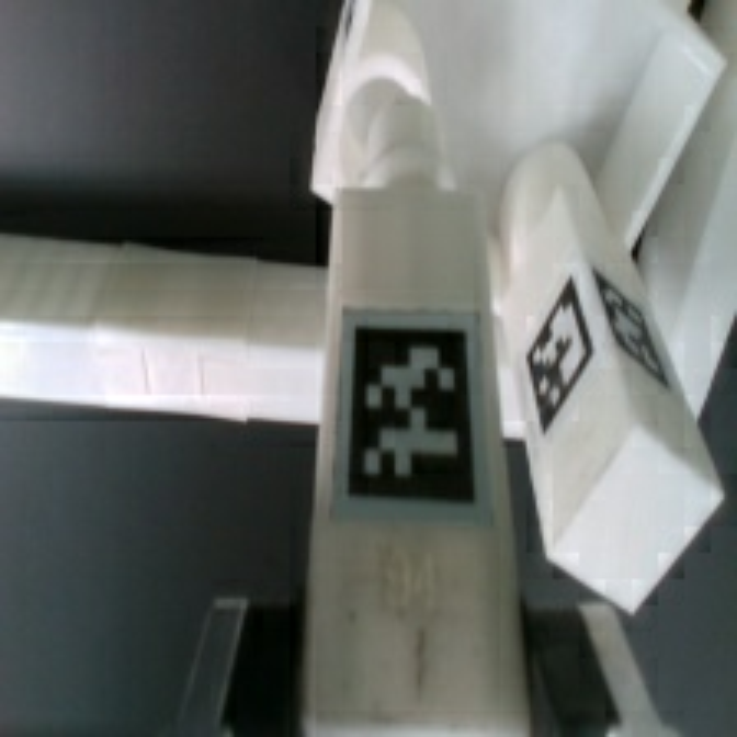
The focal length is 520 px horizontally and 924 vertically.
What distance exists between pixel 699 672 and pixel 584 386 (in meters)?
0.25

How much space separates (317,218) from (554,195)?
0.09 meters

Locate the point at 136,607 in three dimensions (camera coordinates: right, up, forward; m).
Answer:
(-0.130, -0.075, 0.286)

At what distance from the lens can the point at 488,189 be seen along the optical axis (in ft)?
0.64

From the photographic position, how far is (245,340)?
0.18 meters

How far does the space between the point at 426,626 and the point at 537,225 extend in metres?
0.12

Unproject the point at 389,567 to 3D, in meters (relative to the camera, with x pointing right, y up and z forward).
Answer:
(0.002, -0.016, 0.073)

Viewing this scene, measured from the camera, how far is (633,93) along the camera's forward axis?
7.21 inches

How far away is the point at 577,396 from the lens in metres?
0.14

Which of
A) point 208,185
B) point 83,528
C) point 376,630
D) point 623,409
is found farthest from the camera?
point 83,528

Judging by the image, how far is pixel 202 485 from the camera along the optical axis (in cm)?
25.2

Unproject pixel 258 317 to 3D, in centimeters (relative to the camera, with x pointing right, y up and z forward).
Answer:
(-4.2, 0.9, 19.0)

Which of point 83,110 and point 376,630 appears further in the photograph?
point 83,110

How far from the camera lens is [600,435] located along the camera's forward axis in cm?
13.0

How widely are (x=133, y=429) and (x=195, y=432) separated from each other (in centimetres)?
2.8

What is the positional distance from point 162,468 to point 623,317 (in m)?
0.20

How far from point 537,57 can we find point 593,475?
89 mm

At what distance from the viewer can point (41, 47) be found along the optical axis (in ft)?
0.57

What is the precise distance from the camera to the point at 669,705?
331 millimetres

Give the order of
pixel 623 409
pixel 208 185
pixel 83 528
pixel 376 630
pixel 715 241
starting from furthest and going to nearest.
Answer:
pixel 83 528 → pixel 208 185 → pixel 715 241 → pixel 623 409 → pixel 376 630

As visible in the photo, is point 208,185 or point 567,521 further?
point 208,185

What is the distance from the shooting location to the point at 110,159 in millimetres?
190
